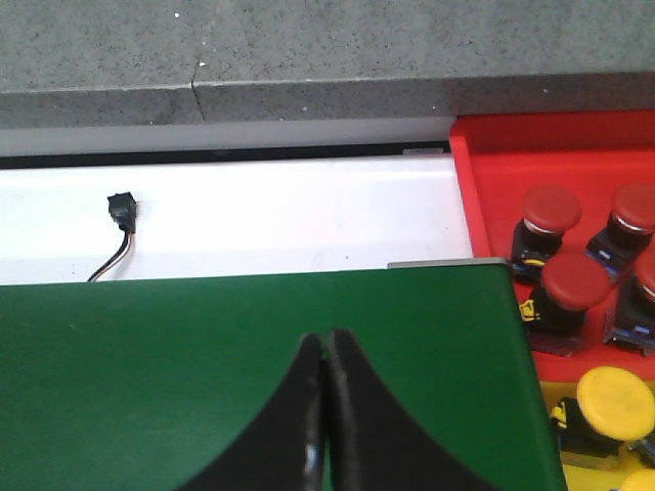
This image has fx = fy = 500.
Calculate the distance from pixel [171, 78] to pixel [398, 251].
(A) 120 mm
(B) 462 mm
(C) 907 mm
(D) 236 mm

D

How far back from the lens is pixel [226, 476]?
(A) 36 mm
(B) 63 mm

B

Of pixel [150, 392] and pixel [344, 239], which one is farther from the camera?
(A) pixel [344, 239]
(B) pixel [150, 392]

A

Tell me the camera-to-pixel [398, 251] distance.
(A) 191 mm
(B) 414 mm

B

